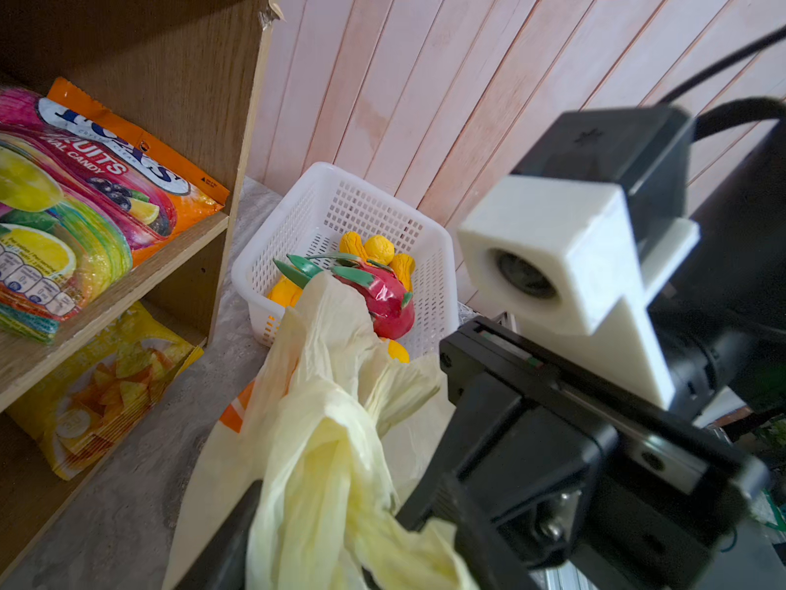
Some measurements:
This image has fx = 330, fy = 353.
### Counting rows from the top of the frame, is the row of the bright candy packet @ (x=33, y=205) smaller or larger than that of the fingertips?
smaller

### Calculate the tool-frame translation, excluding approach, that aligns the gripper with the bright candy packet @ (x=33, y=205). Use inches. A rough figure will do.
left 6 in / up 2 in

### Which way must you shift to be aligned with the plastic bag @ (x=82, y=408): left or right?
left

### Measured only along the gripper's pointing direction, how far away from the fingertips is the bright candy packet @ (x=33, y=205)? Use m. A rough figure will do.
roughly 0.10 m

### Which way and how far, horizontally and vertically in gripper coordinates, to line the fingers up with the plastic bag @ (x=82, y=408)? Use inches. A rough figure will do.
left 8 in / down 4 in

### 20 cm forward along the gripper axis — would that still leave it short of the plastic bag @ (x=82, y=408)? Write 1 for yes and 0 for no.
0

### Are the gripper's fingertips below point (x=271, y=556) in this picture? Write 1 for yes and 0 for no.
0

